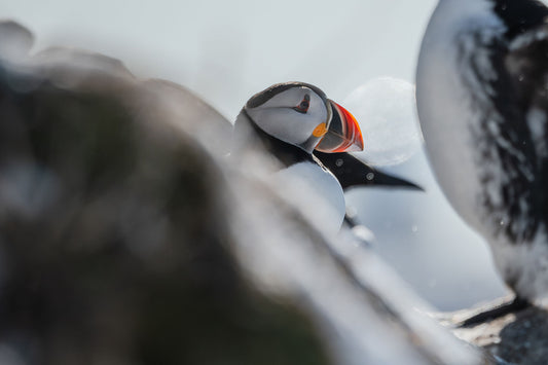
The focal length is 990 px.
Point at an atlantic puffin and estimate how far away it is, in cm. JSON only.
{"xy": [309, 146], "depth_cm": 75.0}
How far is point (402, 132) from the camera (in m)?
0.843
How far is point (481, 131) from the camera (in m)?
0.713
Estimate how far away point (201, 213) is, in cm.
35.3
